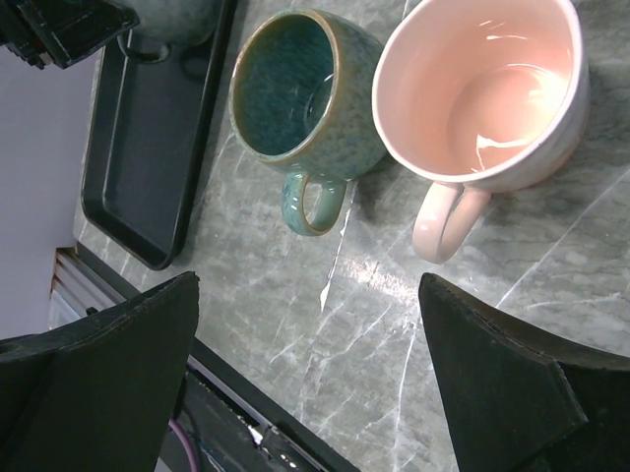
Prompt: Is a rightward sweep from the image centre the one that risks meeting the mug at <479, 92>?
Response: Yes

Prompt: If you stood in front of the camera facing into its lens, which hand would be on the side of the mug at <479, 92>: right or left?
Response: Left

